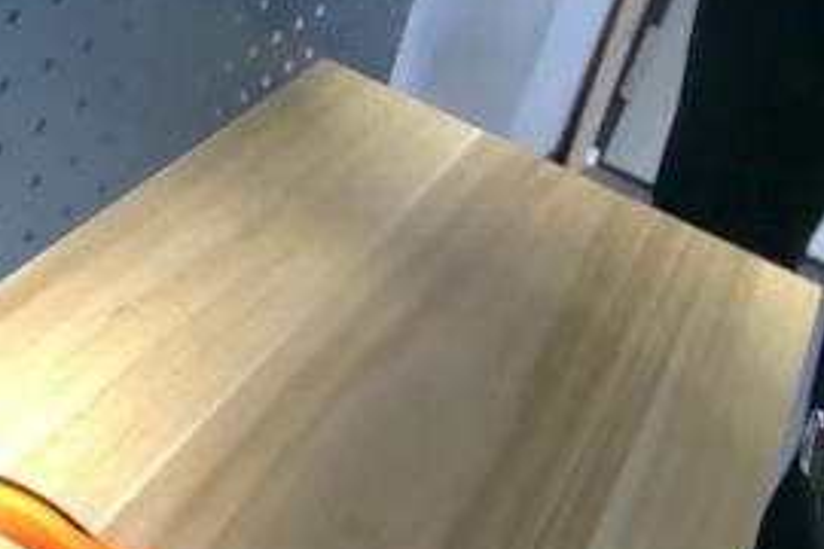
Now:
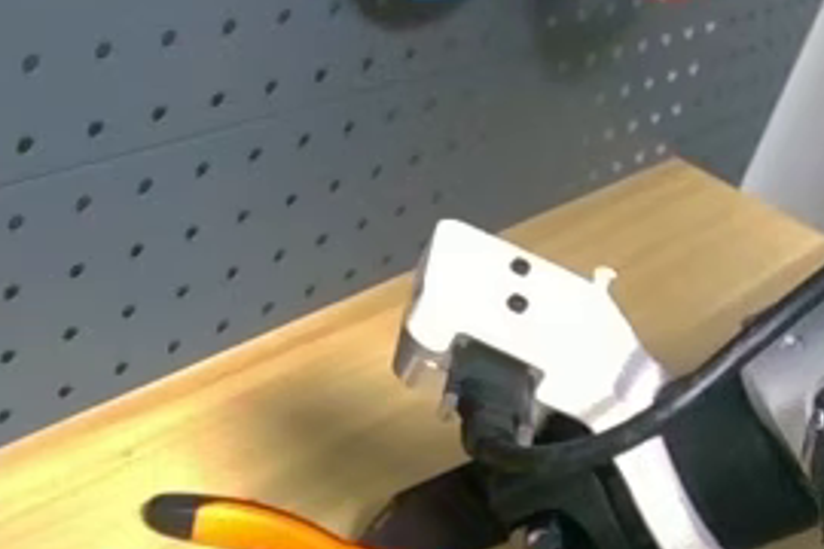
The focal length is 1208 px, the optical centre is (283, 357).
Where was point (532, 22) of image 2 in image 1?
out of view
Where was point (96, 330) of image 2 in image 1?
out of view
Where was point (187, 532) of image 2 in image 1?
out of view
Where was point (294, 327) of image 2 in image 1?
out of view
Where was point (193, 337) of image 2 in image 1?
out of view
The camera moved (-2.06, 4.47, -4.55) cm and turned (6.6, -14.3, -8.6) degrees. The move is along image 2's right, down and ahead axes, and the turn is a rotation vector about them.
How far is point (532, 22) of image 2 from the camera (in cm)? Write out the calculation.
Match in image 1: out of view, so can't triangulate
Depth by eye ≈ 50.3 cm
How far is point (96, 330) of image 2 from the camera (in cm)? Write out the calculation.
Match in image 1: out of view, so can't triangulate
Depth by eye ≈ 41.8 cm
